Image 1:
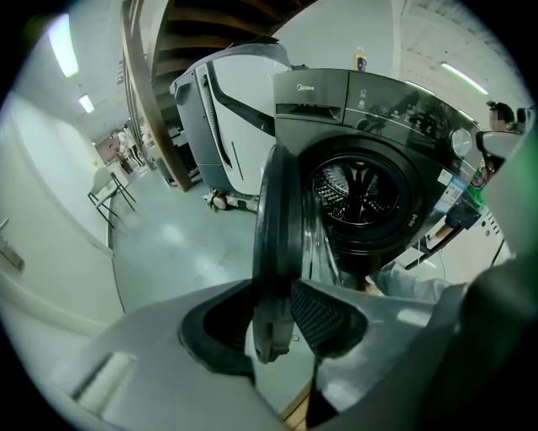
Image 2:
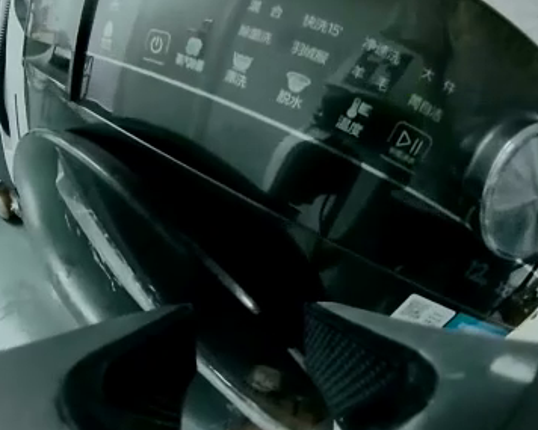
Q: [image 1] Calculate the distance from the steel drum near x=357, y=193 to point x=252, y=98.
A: 77.0 centimeters
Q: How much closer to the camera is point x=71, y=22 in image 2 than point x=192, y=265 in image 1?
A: 68.0 centimeters
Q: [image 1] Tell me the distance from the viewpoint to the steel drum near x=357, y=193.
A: 70.4 centimeters
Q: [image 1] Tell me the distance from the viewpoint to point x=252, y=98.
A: 41.1 centimeters
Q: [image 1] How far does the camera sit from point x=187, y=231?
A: 95.4 centimeters
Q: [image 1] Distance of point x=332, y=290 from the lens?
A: 6.7 centimeters
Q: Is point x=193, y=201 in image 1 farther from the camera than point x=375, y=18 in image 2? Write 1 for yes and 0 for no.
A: 1
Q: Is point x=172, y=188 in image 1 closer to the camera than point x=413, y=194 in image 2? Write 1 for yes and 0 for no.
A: 0
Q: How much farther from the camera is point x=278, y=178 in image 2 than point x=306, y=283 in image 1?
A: 2.2 centimeters
